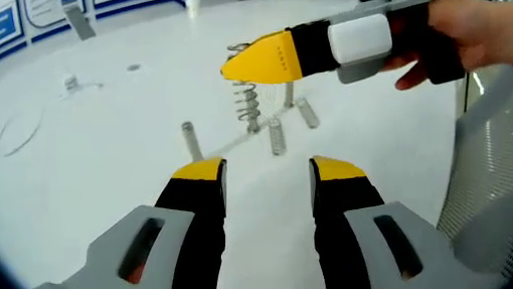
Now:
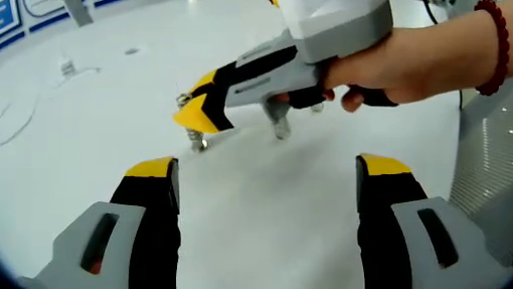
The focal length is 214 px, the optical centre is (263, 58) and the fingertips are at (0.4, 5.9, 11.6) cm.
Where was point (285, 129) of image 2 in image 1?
[281, 146]
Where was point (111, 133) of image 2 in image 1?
[117, 150]
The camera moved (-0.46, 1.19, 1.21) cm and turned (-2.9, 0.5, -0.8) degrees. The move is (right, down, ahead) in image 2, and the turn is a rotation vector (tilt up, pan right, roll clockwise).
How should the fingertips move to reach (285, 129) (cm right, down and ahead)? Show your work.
In image 1: (281, 146)
Lens distortion: small
Without the rotation = (281, 146) rotated by (2.9, -0.5, 0.8) degrees = (278, 134)
Disparity in x = 278 - 285 = -7 px, too small to triangulate
Depth: about 22.6 cm
Right of the camera: about 2.5 cm
Down from the camera: about 7.8 cm
From the fingertips = (right, down, depth) - fingertips = (2.5, 7.8, 22.6) - (0.4, 5.9, 11.6) = (2.1, 1.9, 11.0) cm
Between the fingers? no
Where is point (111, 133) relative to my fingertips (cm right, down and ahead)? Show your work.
In image 1: (117, 150)
Lens distortion: too large to triangulate
Depth: about 21.1 cm
Right of the camera: about -19.5 cm
Down from the camera: about 9.6 cm
From the fingertips = (right, down, depth) - fingertips = (-19.5, 9.6, 21.1) - (0.4, 5.9, 11.6) = (-19.9, 3.7, 9.5) cm
Between the fingers? no
